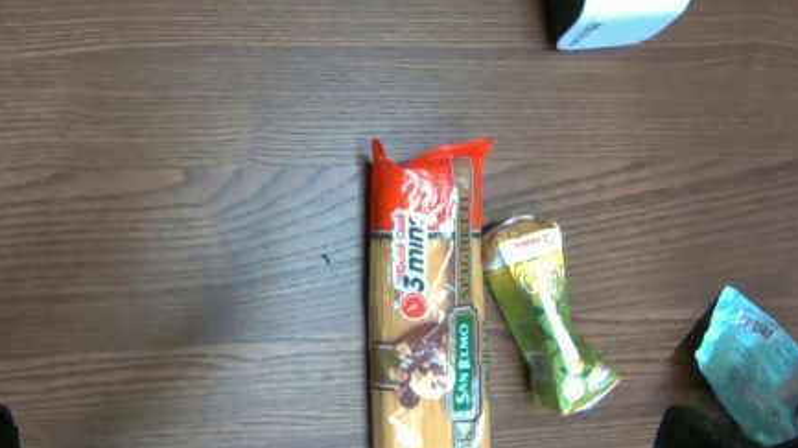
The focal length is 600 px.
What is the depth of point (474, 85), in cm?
46.7
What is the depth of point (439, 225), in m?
0.41
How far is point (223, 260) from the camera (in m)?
0.42
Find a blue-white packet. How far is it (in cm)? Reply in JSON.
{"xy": [749, 354], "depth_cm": 45.9}
